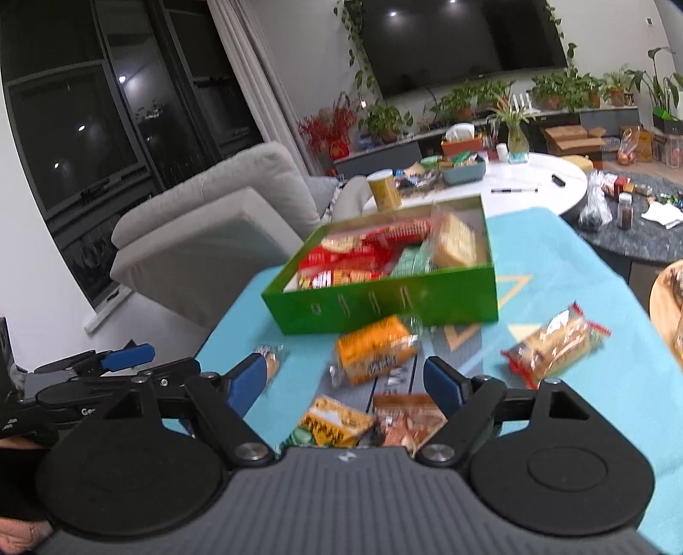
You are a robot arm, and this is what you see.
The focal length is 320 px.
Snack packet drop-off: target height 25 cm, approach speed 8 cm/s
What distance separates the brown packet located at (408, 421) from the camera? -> 227 millimeters
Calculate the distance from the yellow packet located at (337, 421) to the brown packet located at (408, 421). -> 62 millimeters
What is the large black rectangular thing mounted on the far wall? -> It is a television.
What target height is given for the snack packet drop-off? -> 25 cm
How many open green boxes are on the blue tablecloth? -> One
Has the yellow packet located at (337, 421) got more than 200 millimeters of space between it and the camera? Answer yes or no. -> yes
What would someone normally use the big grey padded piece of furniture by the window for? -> Sitting and relaxing
